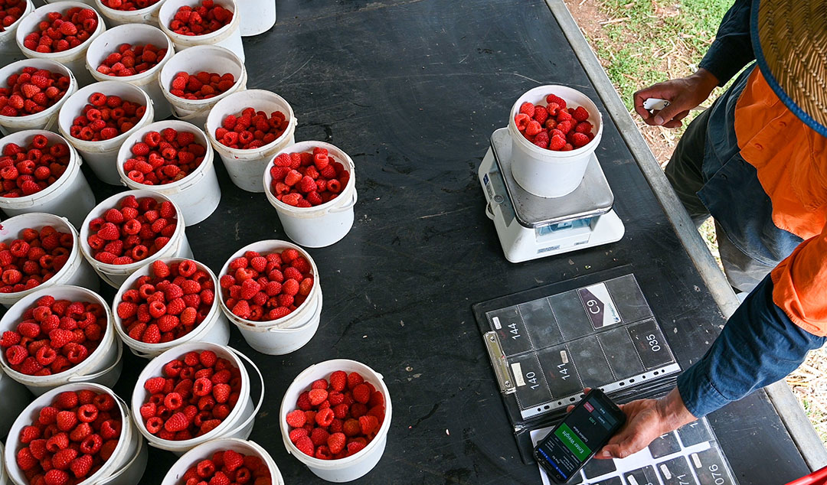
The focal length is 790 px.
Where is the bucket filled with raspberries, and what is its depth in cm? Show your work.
Location: (194, 396)
Edges: (133, 413), (262, 379)
Span in pixels = sqrt((262 - 133)^2 + (413 - 379)^2) = 133 px
Actual span ≈ 18.2 cm
Distance = focal length * actual span / span in pixels = 790 * 18.2 / 133 = 108.1 cm
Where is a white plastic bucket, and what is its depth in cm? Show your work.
Location: (233, 420)
Edges: (133, 398), (262, 396)
Span in pixels = sqrt((262 - 133)^2 + (398 - 396)^2) = 129 px
Actual span ≈ 17.7 cm
Distance = focal length * actual span / span in pixels = 790 * 17.7 / 129 = 108.4 cm
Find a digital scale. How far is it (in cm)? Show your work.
Location: (546, 214)
Edges: (479, 181), (622, 235)
Span in pixels = sqrt((622 - 479)^2 + (235 - 181)^2) = 153 px
Actual span ≈ 24.3 cm
Distance = focal length * actual span / span in pixels = 790 * 24.3 / 153 = 125.5 cm
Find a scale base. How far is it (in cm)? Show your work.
Location: (540, 236)
Edges: (487, 205), (619, 239)
Span in pixels = sqrt((619 - 487)^2 + (239 - 205)^2) = 136 px
Actual span ≈ 22.1 cm
Distance = focal length * actual span / span in pixels = 790 * 22.1 / 136 = 128.4 cm
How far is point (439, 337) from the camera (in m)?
1.227
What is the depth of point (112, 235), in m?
1.204
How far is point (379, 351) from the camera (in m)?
1.215
